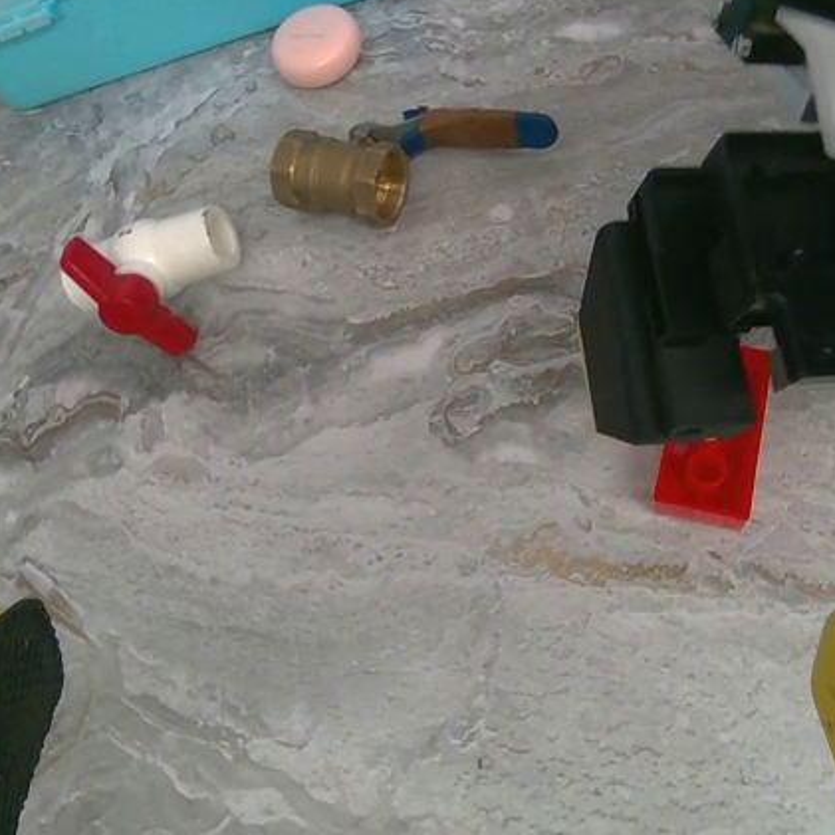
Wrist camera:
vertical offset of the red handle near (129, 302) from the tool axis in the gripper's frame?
0.050 meters down
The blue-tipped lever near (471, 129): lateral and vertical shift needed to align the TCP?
0.021 meters to the right, 0.012 meters up
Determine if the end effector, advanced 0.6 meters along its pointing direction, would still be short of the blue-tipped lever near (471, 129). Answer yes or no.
no
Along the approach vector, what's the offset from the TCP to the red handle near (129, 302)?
0.243 meters
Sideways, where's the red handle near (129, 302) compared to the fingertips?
0.128 meters to the left
